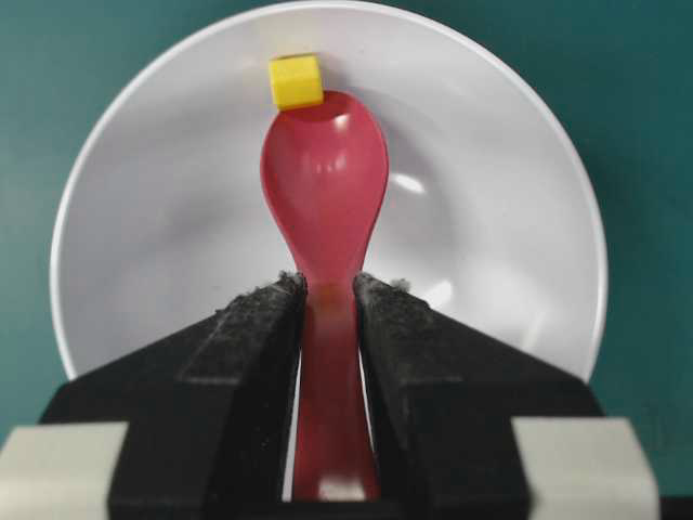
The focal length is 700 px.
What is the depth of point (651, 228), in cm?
25.4
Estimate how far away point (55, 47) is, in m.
0.28
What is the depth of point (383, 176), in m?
0.20
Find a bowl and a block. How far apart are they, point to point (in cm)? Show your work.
Bowl: pixel (487, 217), depth ≈ 22.9 cm
Block: pixel (296, 80), depth ≈ 21.0 cm
Difference across the image ≈ 7.3 cm
Depth difference = 22.9 − 21.0 = 1.9 cm
Distance = √(difference across the image² + depth difference²) = √(7.3² + 1.9²) = 7.5 cm
